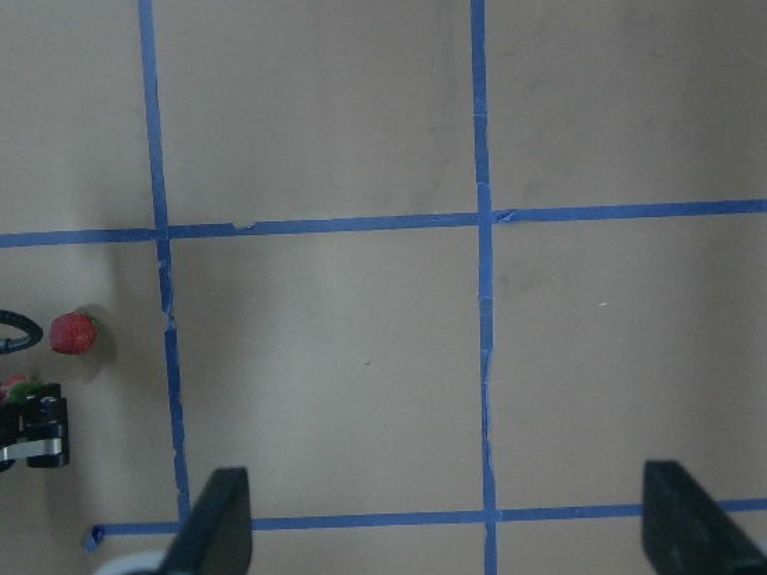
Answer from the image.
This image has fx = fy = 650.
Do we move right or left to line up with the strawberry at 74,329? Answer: Left.
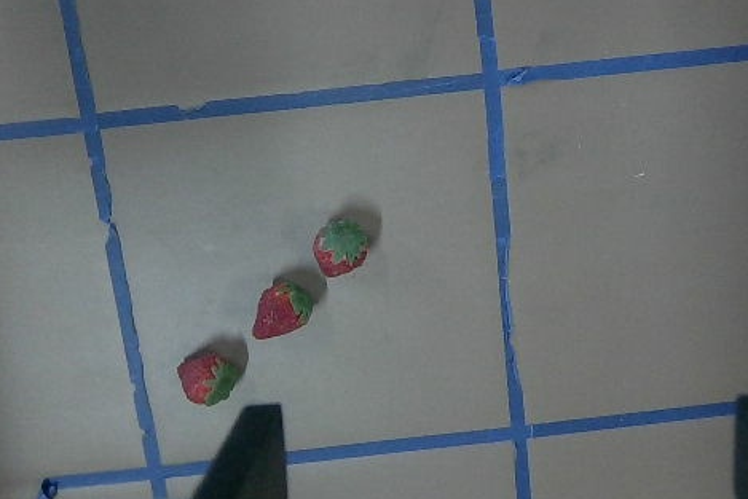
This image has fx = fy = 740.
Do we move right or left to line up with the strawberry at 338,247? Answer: Left.
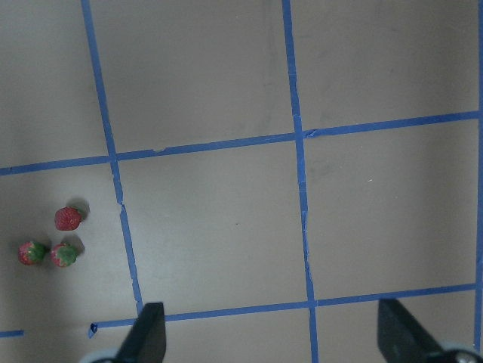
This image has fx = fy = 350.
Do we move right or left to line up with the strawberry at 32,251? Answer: Left.
